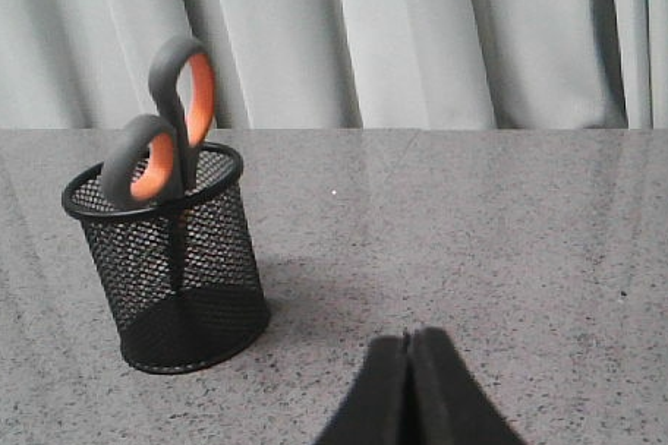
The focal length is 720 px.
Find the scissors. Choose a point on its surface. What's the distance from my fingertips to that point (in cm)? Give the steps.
Where the fingertips would meet: at (416, 385), depth ≈ 11.7 cm
Scissors: at (175, 133), depth ≈ 30.2 cm
Ahead = object depth - fingertip depth = 30.2 - 11.7 = 18.5 cm
Right of the fingertips ≈ -10.0 cm
Down from the fingertips ≈ -5.6 cm
Distance = √(ahead² + right² + down²) = √(18.5² + (-10.0)² + (-5.6)²) = 21.8 cm
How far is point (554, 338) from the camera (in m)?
0.370
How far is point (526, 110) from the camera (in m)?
0.679
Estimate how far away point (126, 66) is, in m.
0.733
